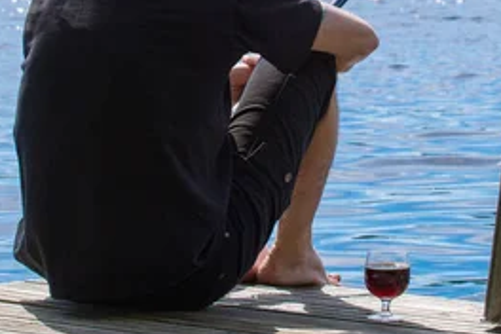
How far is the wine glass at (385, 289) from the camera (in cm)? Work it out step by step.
Endpoints: (387, 250), (387, 322)
Physical size ≈ 18.4 cm
Size in pixels = 322 - 250 = 72 px
Focal length ≈ 1730 px
Distance = focal length × physical size / size in pixels = 1730 × 18.4 / 72 = 442.1 cm
